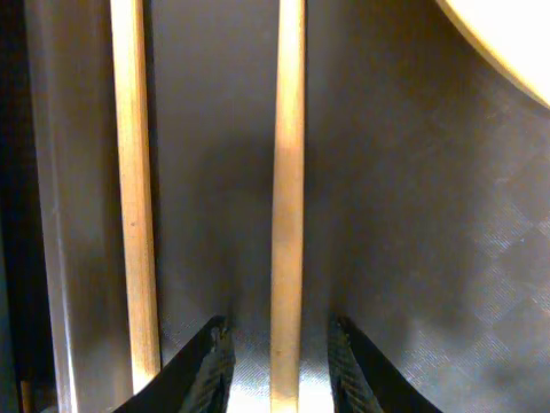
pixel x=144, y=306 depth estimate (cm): 10
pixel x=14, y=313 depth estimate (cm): 10
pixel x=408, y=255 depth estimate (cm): 9
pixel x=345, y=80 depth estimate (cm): 9
